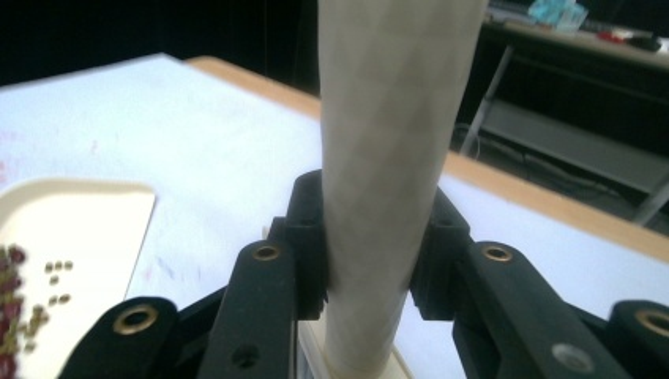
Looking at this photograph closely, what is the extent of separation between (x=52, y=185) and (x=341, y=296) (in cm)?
33.9

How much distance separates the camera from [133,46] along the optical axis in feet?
3.716

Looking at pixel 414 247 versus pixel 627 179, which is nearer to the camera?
pixel 414 247

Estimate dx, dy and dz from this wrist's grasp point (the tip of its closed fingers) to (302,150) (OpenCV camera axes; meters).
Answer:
(-0.047, -0.053, 0.303)

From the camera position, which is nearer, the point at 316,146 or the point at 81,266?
the point at 81,266

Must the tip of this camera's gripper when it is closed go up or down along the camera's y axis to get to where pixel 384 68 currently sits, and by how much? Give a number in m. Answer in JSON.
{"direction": "up", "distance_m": 0.024}

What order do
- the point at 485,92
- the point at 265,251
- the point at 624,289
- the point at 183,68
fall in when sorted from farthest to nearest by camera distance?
the point at 485,92
the point at 183,68
the point at 624,289
the point at 265,251

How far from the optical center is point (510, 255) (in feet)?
0.233

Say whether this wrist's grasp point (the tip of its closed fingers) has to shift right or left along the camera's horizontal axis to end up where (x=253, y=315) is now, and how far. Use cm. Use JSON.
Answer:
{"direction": "left", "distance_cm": 2.2}

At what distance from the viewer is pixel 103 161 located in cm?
34.6

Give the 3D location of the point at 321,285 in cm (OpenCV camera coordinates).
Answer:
(-0.3, 2.3, 8.3)

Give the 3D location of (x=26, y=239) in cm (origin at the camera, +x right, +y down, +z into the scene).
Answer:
(-23.6, 3.8, 26.1)

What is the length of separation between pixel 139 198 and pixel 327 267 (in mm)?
289

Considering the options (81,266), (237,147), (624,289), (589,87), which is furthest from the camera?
(589,87)

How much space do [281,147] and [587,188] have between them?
1.813 m

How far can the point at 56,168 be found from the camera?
12.94 inches

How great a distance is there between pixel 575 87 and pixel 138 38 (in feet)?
5.253

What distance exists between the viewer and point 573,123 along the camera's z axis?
1.381 m

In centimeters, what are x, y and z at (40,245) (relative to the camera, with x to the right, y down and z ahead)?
(-22.3, 4.3, 25.8)

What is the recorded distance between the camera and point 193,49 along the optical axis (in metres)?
1.330

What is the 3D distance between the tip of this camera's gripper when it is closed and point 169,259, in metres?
0.210

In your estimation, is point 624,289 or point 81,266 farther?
point 624,289

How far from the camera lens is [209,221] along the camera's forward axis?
303 millimetres

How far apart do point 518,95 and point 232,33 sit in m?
1.210

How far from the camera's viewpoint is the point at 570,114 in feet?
4.499

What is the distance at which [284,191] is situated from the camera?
1.148ft

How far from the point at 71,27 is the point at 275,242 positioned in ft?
4.074
